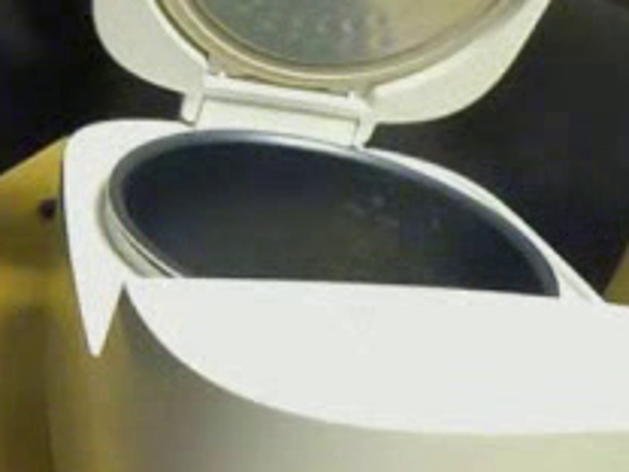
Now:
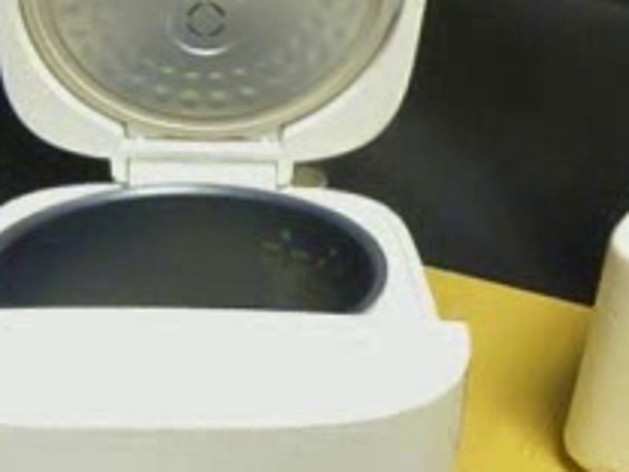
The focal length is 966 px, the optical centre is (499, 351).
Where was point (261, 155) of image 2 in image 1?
[346, 111]
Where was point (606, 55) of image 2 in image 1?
[587, 46]
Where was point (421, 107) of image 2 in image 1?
hidden
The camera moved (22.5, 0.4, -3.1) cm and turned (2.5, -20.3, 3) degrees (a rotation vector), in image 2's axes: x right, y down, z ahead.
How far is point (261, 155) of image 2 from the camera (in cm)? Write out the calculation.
Same point in image 1: (346, 111)
Lens distortion: too large to triangulate
Depth ≈ 52.9 cm
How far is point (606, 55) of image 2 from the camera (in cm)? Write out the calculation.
Same point in image 1: (587, 46)
Lens distortion: too large to triangulate
Depth ≈ 72.4 cm
